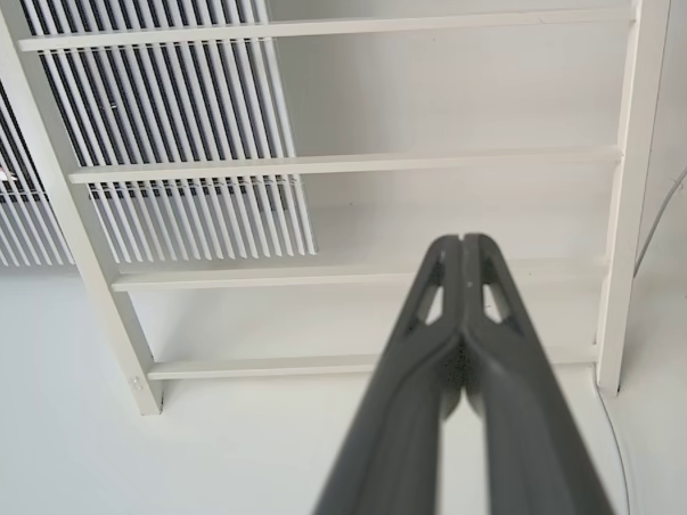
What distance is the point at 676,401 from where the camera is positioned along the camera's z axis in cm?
93.7

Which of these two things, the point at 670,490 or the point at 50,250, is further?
the point at 50,250

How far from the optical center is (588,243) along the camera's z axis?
106.1 cm

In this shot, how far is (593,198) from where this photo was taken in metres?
1.01

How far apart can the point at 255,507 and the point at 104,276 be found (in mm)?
484

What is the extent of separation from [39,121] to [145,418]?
587 mm

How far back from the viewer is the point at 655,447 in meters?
0.93

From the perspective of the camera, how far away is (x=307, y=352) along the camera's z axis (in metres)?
1.09

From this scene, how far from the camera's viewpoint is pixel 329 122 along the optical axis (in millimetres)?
1047

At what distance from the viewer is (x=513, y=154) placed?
0.77 m

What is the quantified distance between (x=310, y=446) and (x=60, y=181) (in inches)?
24.02

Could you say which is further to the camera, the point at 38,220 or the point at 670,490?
the point at 38,220

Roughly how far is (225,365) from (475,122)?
649mm

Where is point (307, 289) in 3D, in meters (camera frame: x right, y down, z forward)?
(-0.066, 0.062, 1.121)

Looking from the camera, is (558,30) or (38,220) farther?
(38,220)

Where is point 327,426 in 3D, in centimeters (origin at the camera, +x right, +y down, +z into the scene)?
(-2.4, 31.0, 107.4)

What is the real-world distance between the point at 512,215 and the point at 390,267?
1.038 feet

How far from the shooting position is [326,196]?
1.12 m

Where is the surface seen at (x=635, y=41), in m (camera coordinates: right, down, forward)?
(0.374, -0.278, 0.643)

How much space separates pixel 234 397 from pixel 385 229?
427 mm

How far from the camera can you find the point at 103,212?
1029 millimetres
